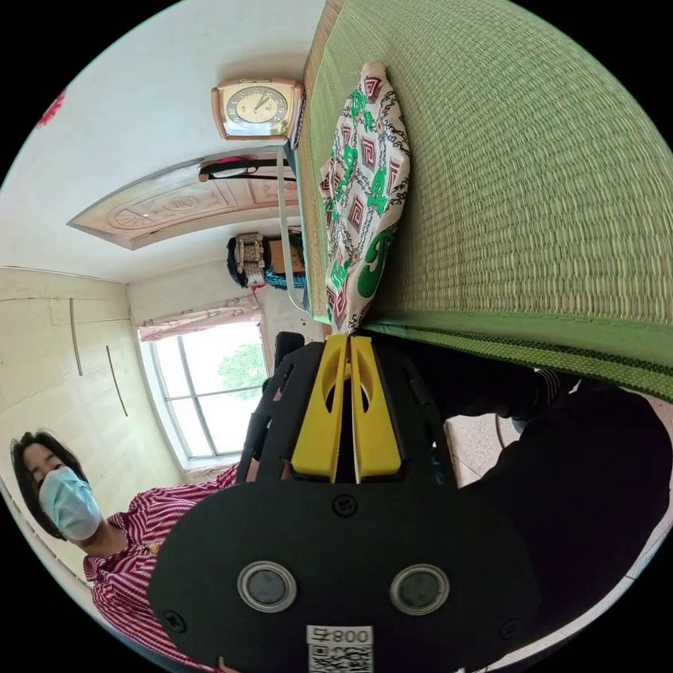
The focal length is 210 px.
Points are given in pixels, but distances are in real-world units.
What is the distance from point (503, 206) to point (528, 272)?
4.7cm

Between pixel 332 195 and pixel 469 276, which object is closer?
pixel 469 276

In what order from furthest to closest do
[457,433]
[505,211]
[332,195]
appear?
[457,433] > [332,195] > [505,211]

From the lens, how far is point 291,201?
6.458 feet

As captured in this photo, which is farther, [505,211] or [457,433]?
[457,433]

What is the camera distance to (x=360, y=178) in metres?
0.295

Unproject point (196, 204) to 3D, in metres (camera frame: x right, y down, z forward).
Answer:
(-1.335, -1.244, 1.552)

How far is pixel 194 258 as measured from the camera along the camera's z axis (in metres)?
2.715

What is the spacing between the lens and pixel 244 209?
1.980 metres

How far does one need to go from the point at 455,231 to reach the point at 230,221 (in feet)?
8.343

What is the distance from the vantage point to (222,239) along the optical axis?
2.379 m

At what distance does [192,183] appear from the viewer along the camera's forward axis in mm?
1202

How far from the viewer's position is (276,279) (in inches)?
110.36

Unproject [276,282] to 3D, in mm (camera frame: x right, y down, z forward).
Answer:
(-844, -766, 2909)

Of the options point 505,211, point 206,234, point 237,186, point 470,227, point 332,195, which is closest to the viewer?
point 505,211

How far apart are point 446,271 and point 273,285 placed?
315.8cm

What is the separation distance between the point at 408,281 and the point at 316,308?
706 millimetres

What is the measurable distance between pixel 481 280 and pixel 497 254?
2.2 cm

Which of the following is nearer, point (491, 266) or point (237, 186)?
point (491, 266)

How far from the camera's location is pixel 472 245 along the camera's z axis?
0.422 feet

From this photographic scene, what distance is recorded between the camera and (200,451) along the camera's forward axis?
3872 mm

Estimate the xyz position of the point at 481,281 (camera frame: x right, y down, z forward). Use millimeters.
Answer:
(100, -39, 125)

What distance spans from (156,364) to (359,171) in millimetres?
4712
